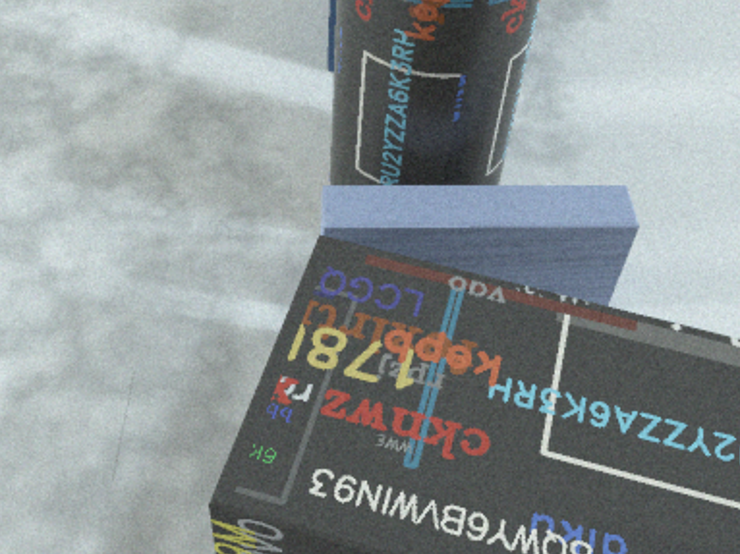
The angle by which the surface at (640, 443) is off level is 0 degrees.
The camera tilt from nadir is 38 degrees.
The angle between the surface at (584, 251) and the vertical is 0 degrees.
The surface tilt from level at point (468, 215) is 3 degrees.
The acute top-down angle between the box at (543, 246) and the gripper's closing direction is 5 degrees.
